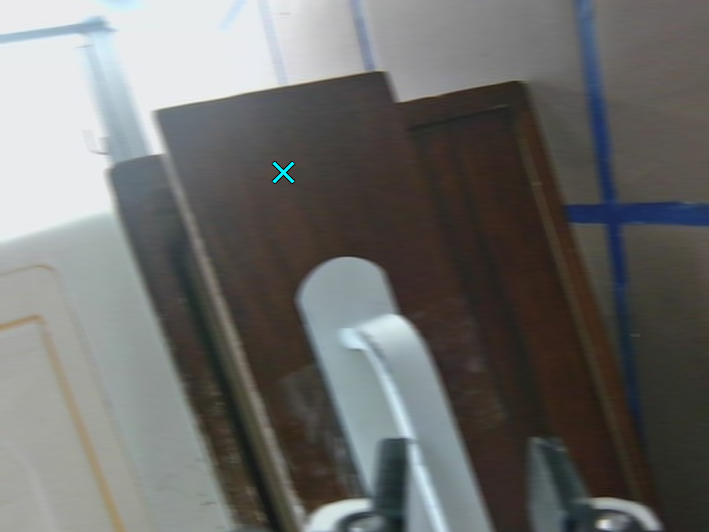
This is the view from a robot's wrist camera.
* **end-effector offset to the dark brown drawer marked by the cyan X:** 6 centimetres to the left, 7 centimetres up, 6 centimetres forward
